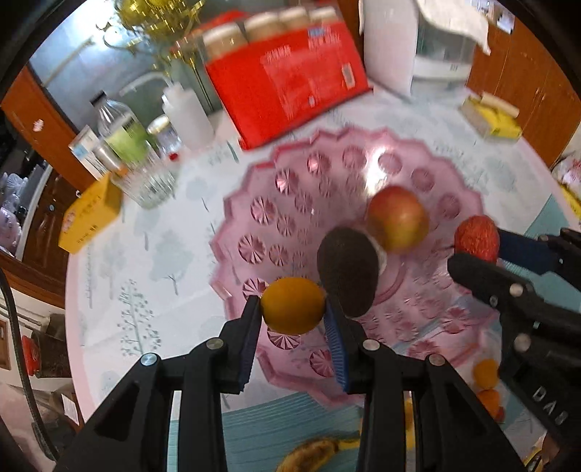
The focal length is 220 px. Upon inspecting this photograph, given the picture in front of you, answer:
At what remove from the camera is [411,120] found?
0.317 metres

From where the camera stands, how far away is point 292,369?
0.144 m

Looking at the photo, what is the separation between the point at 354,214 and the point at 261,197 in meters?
0.108

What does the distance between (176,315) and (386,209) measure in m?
0.259

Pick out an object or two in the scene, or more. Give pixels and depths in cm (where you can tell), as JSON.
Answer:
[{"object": "yellow banana", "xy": [316, 454]}, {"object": "red-yellow apple", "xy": [398, 218], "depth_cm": 18.2}, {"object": "pink cut-glass scalloped bowl", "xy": [268, 217]}, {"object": "dark oval avocado", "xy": [347, 270], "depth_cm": 17.9}, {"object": "round orange fruit", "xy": [292, 305], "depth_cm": 10.8}]

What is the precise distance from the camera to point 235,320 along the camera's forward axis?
96 millimetres

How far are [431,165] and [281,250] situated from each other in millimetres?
196

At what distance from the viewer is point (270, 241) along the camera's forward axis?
22.3 centimetres

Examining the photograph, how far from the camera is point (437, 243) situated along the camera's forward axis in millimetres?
204

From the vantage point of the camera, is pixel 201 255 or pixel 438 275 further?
pixel 201 255

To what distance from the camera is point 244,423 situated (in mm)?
177

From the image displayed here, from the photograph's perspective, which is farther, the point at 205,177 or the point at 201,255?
the point at 205,177

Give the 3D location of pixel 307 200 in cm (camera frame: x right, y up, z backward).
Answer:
(2.1, 5.1, -24.7)

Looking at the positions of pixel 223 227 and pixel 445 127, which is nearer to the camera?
pixel 223 227

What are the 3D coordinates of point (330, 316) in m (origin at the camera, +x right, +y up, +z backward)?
(0.020, -0.034, -0.104)

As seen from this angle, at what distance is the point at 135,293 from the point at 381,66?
60.2 centimetres

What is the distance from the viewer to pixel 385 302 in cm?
20.7

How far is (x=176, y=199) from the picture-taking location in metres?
0.314
